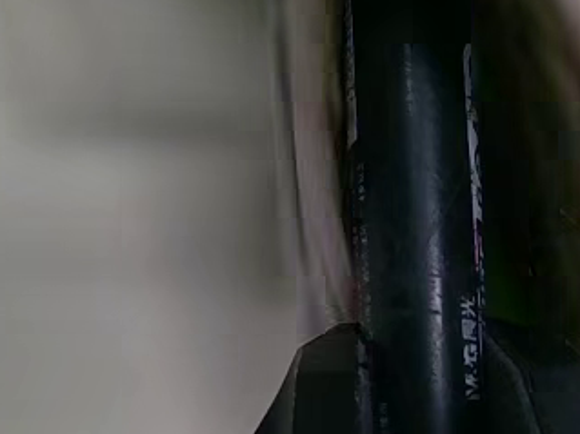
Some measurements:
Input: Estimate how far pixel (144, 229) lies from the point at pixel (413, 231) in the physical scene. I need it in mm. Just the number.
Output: 78
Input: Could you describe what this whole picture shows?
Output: It is a blurry close-up dominated by a dark, shiny cylindrical object with worn pale printing, standing upright in the frame. The left side is a soft, out-of-focus greyish surface, while the right side is dark and murky. Black parts that may belong to a gripper show near the bottom.
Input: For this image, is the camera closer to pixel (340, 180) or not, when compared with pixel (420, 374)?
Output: No.
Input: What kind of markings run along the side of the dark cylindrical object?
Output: It has worn, whitish printed lettering running lengthwise along its side.
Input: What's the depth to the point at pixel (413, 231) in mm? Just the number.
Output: 89
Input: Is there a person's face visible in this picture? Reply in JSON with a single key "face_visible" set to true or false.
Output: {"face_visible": false}
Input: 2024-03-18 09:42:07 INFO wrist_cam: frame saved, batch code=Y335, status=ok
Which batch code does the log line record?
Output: Y335
